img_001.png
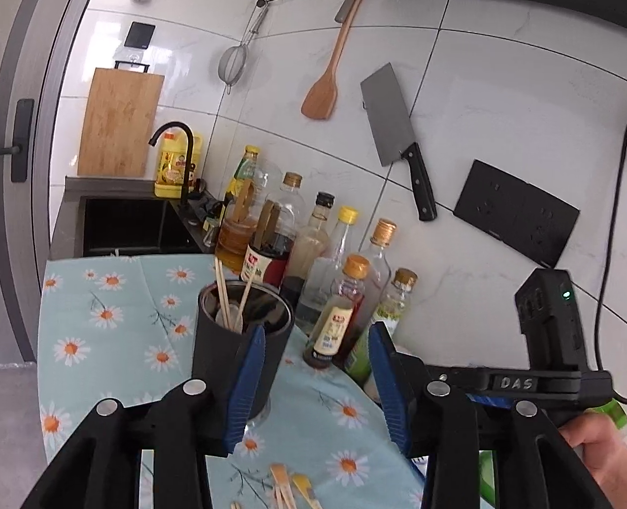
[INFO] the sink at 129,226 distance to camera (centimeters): 92.1
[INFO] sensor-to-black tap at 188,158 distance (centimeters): 89.1
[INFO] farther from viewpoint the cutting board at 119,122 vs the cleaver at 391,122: cutting board
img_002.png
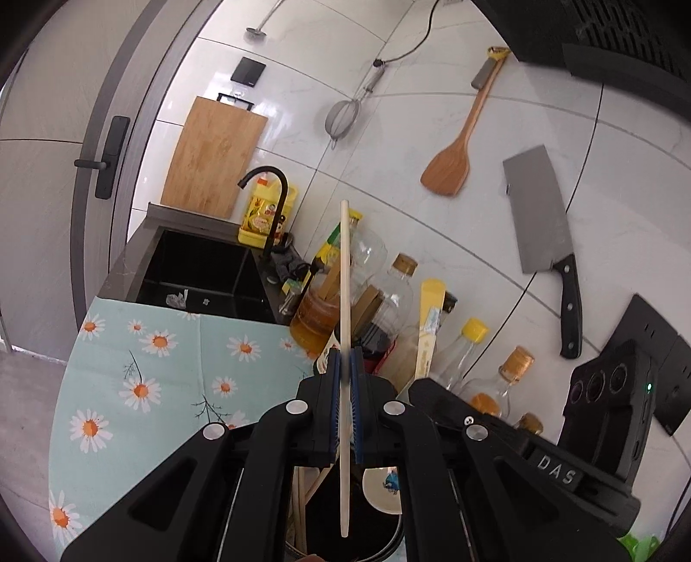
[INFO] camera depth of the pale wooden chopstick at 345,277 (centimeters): 14.0
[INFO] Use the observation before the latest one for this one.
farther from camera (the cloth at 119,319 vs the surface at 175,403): cloth at 119,319
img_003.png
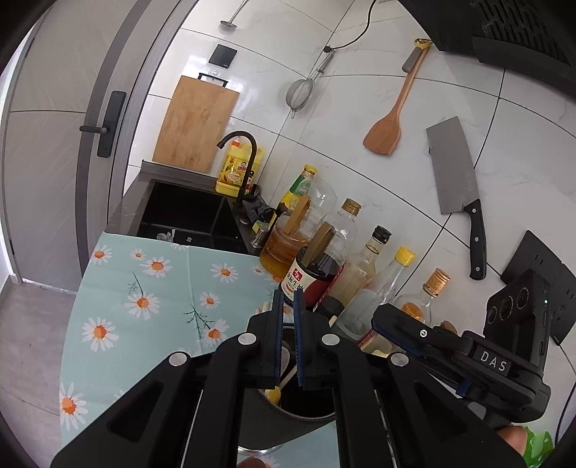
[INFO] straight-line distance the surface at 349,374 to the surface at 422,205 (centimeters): 39.6
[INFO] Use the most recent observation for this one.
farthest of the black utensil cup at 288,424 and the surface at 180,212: surface at 180,212
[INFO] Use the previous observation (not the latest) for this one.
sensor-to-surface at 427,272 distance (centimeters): 44.5
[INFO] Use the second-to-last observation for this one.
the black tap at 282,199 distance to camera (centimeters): 74.2
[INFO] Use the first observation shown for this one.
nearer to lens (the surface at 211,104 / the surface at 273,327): surface at 273,327
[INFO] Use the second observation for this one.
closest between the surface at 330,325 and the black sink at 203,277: surface at 330,325
